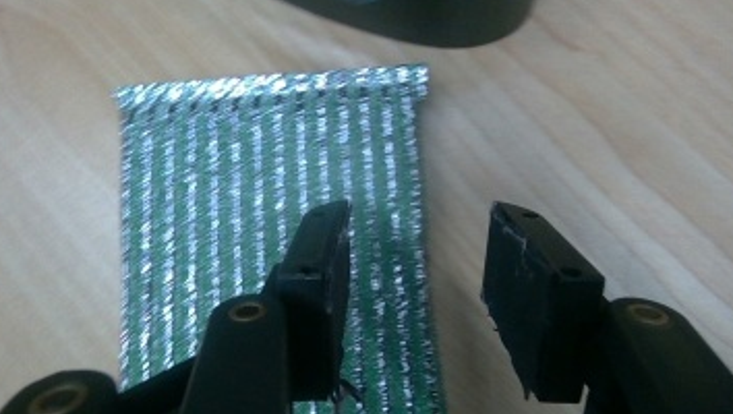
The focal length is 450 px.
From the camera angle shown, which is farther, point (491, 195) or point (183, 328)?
point (491, 195)

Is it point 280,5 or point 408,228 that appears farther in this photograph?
point 280,5

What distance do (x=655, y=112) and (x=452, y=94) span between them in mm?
66

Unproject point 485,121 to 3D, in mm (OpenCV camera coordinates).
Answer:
(39, -28, 146)

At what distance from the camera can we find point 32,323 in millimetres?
136

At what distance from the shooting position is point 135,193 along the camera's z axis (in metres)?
0.13

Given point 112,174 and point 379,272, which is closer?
point 379,272

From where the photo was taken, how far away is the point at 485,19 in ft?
0.47

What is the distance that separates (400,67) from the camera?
0.14 metres

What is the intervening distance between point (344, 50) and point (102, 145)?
84mm

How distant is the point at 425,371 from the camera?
0.13 metres

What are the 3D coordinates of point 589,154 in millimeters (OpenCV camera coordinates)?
(71, -17, 143)

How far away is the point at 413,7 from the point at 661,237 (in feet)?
0.34

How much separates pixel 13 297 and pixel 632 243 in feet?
0.62

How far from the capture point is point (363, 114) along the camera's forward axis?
13.1 centimetres

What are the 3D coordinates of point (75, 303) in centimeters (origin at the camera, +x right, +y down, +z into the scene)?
(-8.8, 2.9, 13.7)

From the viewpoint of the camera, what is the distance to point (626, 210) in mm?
139

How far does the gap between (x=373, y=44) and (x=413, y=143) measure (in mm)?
42

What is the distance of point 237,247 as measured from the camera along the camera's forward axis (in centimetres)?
12.1

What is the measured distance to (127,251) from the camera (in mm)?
133

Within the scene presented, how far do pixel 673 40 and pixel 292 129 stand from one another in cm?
13.0
